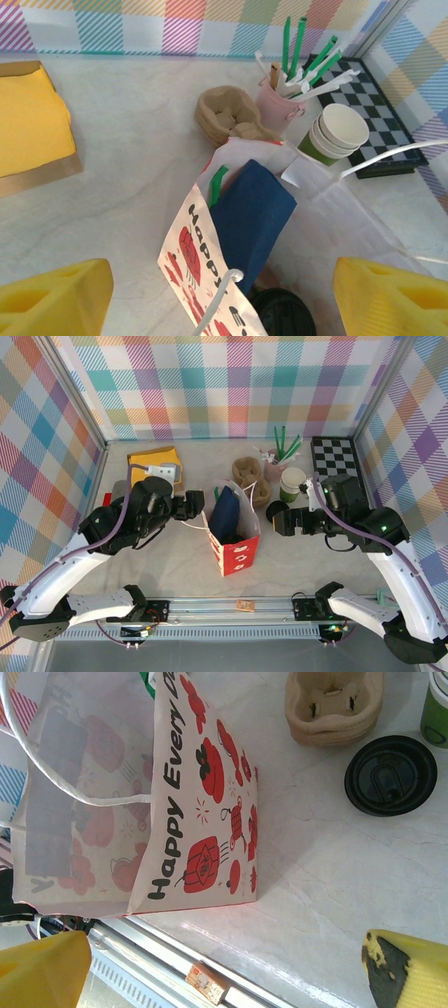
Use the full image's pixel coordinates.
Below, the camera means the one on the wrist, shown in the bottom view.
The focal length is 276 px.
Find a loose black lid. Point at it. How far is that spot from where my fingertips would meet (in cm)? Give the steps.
Where the fingertips would meet: at (225, 944), depth: about 9.3 cm
Loose black lid: at (391, 775), depth: about 32.4 cm
Forward = object depth - fingertip depth = 32.4 - 9.3 = 23.1 cm
Right of the fingertips: about 20.1 cm
Down from the fingertips: about -11.3 cm
Total distance = sqrt(forward^2 + right^2 + down^2) = sqrt(23.1^2 + 20.1^2 + (-11.3)^2) = 32.6 cm
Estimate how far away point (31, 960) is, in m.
0.07
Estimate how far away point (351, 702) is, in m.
0.34
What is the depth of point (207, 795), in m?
0.22
